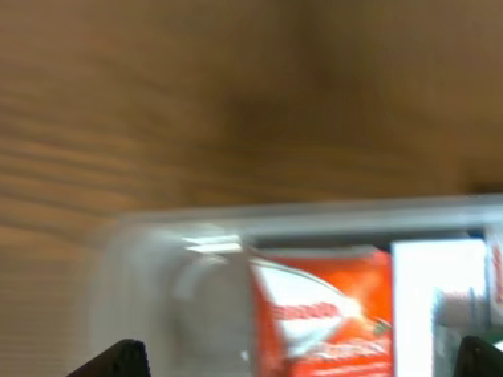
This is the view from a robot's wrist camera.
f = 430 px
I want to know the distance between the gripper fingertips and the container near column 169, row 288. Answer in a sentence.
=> The fingertips are 160 mm from the container.
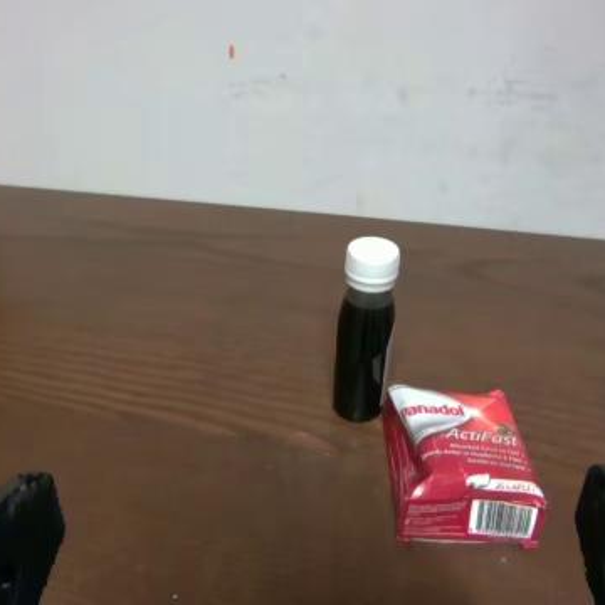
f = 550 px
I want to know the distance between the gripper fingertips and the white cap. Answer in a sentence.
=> The fingertips are 211 mm from the white cap.
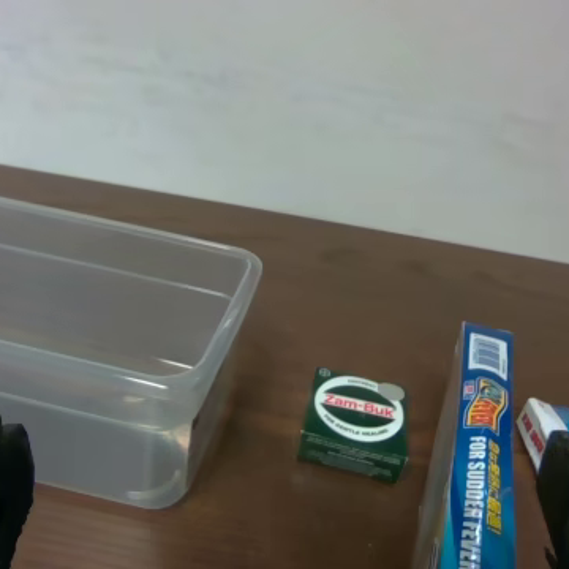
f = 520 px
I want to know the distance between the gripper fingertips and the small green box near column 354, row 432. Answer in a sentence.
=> The fingertips are 215 mm from the small green box.
